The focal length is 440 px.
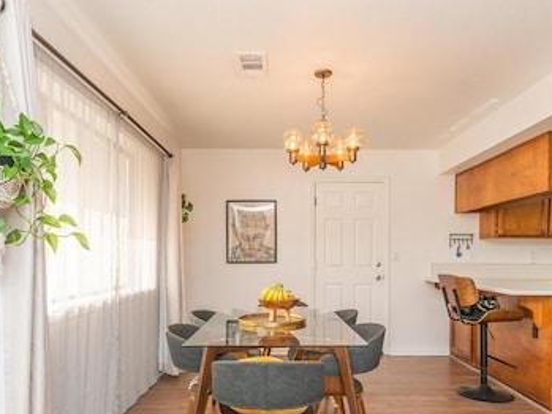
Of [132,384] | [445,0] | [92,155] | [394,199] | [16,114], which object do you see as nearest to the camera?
[16,114]

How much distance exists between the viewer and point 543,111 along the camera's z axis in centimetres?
325

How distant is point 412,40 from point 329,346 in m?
1.89

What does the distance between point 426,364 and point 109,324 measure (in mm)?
3406

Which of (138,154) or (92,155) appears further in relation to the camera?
(138,154)

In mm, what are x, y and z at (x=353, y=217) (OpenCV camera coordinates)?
(939, 148, 5315)

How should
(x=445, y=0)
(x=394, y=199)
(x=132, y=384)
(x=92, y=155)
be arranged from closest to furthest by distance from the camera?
(x=445, y=0), (x=92, y=155), (x=132, y=384), (x=394, y=199)

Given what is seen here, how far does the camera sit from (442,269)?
519 cm

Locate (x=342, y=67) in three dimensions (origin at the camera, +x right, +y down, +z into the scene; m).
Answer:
(0.45, -0.93, 3.12)

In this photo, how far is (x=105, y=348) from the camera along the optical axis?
111 inches

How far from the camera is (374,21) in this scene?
254 cm

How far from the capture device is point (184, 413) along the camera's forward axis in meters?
3.17

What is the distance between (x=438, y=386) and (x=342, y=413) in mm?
1580

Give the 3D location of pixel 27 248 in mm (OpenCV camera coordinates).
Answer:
(-995, 176, 1770)

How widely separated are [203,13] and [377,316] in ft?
12.7

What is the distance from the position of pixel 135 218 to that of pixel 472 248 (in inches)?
154

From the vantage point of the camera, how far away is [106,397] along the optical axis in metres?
2.80

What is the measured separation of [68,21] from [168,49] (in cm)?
58

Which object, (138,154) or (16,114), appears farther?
(138,154)

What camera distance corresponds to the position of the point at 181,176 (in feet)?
17.0

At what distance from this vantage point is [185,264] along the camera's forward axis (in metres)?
5.24

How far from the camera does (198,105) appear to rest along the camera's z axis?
391cm
